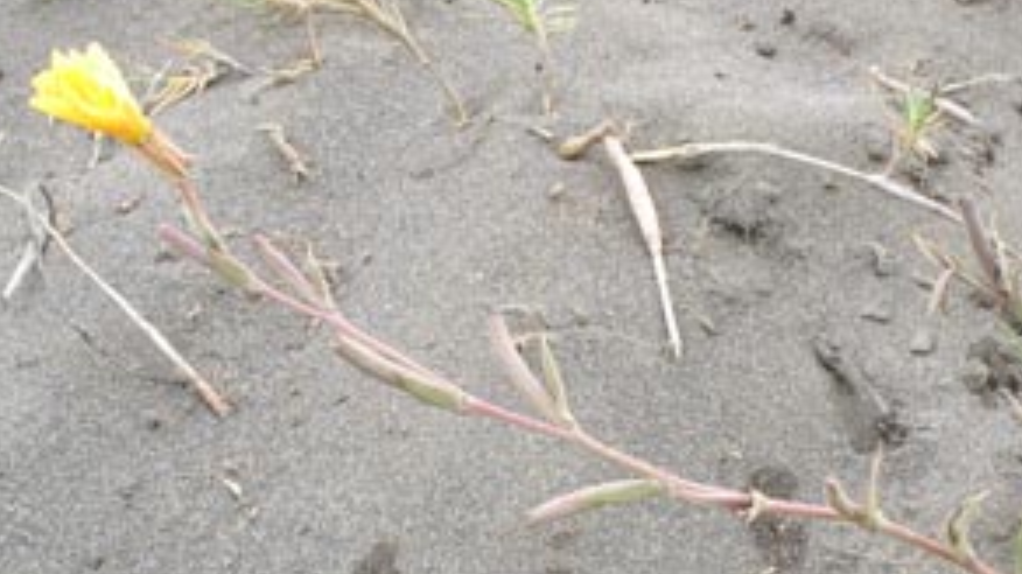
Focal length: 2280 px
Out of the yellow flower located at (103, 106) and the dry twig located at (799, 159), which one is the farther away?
From the camera's viewpoint, the farther of the yellow flower located at (103, 106) and the dry twig located at (799, 159) is the dry twig.
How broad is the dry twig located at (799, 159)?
The true width of the dry twig located at (799, 159) is 0.4cm.
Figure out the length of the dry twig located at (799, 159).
Measured along its longest side, the dry twig located at (799, 159) is about 11.3cm.
